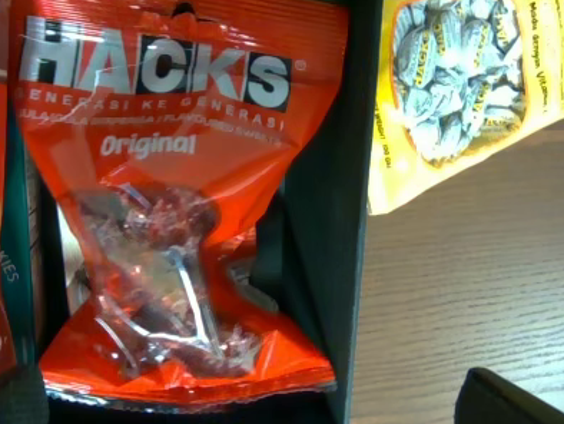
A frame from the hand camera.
In the wrist camera image, what side-to-side and up-down translation aligns the tool tip with the yellow bag located at [494, 53]?
a: 12.2 cm to the left and 4.8 cm down
b: 12.2 cm to the left and 4.8 cm up
c: 12.2 cm to the right and 4.8 cm up
d: 12.2 cm to the right and 4.8 cm down

c

How far must I push the gripper forward so the fingertips line up with the yellow bag located at [494, 53]?
a: 17.1 cm
b: 11.5 cm

a

